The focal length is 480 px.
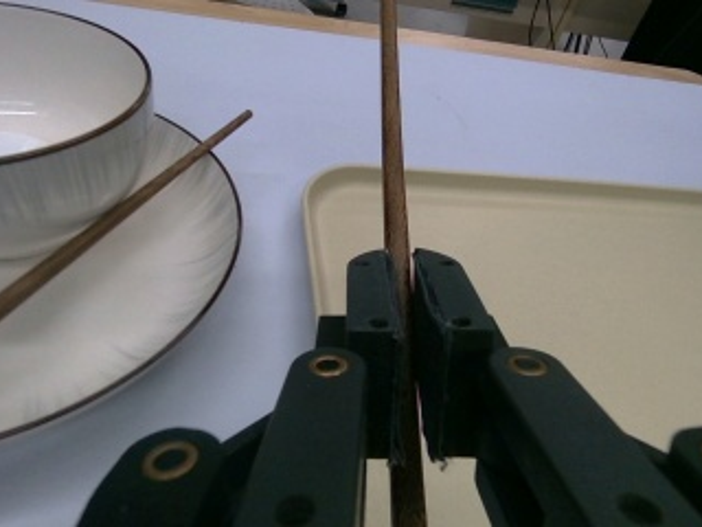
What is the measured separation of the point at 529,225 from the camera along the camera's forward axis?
0.915 ft

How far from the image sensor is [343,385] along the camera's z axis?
66mm

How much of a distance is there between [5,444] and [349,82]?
0.31 metres

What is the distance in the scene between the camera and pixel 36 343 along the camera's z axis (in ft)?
0.55

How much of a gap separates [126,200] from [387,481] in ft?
0.46

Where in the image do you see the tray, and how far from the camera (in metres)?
(591, 288), 0.252 metres

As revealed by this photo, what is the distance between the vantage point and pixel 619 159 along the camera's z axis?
1.193 ft

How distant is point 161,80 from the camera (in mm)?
312

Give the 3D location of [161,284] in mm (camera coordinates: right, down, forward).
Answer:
(-77, 8, 193)

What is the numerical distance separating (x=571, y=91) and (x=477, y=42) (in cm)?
13.5

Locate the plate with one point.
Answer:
(108, 354)

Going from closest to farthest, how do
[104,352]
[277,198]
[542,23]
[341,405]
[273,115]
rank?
[341,405] → [104,352] → [277,198] → [273,115] → [542,23]

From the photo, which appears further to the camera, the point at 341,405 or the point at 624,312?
the point at 624,312

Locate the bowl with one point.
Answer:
(5, 143)

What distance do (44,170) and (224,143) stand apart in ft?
0.47

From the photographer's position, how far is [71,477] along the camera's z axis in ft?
0.48

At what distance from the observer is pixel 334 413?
60 millimetres

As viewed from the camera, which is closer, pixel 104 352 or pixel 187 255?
pixel 104 352

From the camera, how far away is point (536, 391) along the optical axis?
65mm

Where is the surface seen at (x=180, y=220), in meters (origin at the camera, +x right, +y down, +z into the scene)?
(-0.077, -0.019, 0.216)
